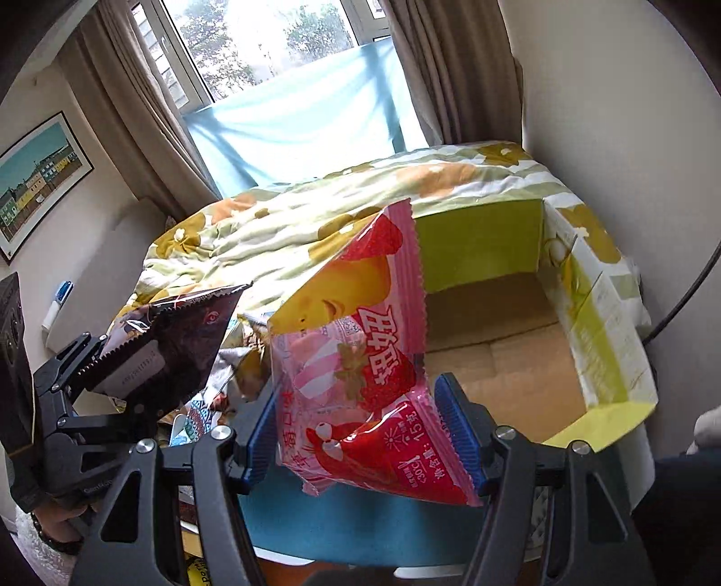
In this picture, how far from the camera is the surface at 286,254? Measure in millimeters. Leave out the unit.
896
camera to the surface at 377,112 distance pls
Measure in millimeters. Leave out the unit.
1206
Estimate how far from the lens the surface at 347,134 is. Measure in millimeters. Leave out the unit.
1293
